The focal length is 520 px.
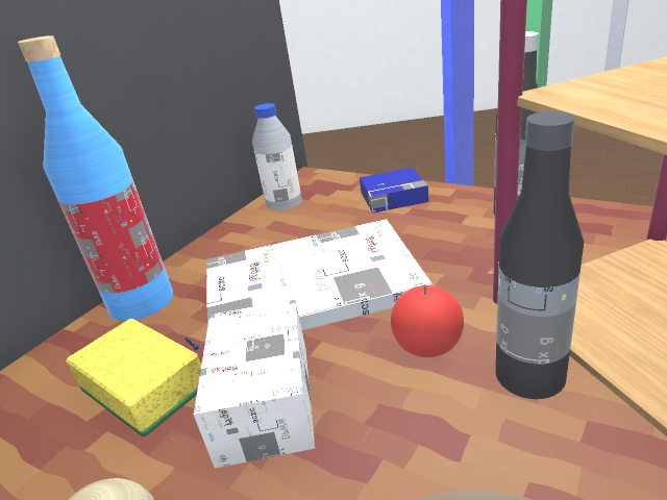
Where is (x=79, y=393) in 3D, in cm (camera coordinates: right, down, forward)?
(-24.6, 13.9, 51.8)

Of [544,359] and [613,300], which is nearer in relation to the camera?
[544,359]

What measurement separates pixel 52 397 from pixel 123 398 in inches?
4.87

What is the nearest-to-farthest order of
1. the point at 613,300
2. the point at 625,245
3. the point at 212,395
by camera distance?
the point at 212,395
the point at 613,300
the point at 625,245

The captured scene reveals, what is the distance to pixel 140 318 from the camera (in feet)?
2.008

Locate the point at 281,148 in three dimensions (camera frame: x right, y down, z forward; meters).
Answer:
(-0.075, -0.149, 0.767)

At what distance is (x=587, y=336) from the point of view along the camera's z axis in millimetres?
472

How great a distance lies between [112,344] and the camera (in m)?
0.510

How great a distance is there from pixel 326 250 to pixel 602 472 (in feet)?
1.259

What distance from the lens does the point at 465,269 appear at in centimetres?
60.7

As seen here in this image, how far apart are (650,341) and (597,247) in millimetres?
176

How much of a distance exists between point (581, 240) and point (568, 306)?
0.053m

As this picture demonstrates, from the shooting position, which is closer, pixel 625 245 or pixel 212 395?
pixel 212 395

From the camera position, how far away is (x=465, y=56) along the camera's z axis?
216.7cm

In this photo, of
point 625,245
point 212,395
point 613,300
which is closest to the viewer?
point 212,395

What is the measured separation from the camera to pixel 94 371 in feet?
1.572

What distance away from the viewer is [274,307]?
0.485 m

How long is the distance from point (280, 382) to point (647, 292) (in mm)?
381

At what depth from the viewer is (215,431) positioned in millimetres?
398

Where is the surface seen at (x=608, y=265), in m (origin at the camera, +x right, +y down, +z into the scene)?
(0.304, 0.017, 0.563)

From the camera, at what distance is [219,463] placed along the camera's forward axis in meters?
0.415

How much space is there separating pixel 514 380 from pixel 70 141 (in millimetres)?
467
